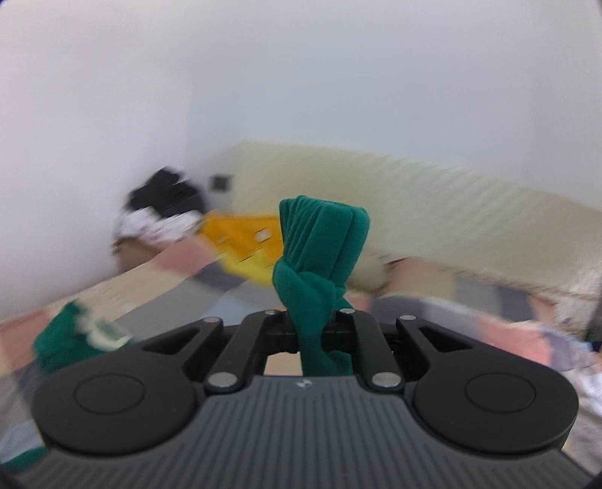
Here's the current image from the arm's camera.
- distance the surface at (x=92, y=102) to the surface at (x=520, y=130): 183 centimeters
- spatial distance the surface at (x=236, y=90) to the surface at (x=103, y=73): 72 centimeters
- 3D dist the surface at (x=205, y=145) to the surface at (x=472, y=44): 145 centimeters
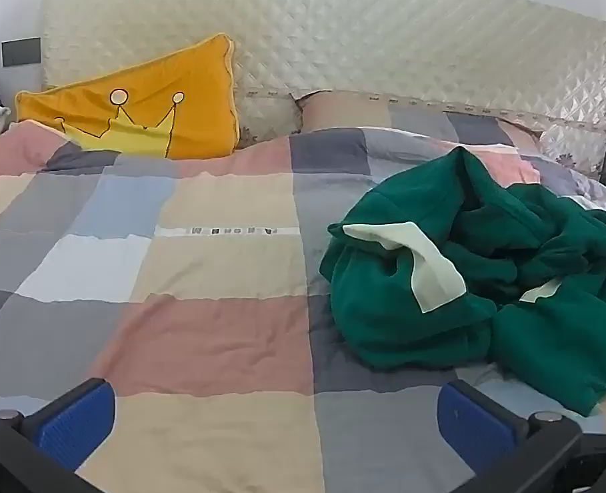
- distance the surface at (x=592, y=236) to the surface at (x=4, y=380): 71 centimeters
- spatial distance the surface at (x=129, y=325) to the surface at (x=185, y=64): 87 centimeters
- 3D dist the surface at (x=261, y=361) to the surface at (x=138, y=413): 15 centimeters
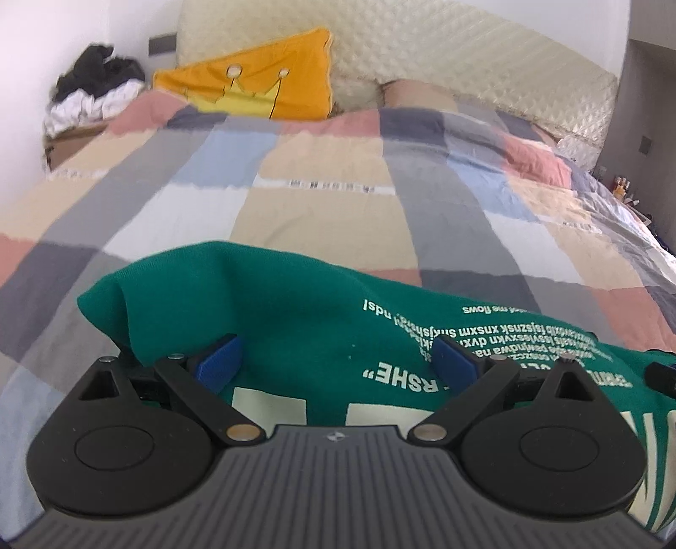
- distance the surface at (x=440, y=169) to the surface at (x=541, y=433): 65 centimeters
- spatial distance the surface at (x=151, y=225) to the surface at (x=312, y=180): 28 centimeters
- 3D dist the surface at (x=606, y=195) to the surface at (x=351, y=22): 101 centimeters
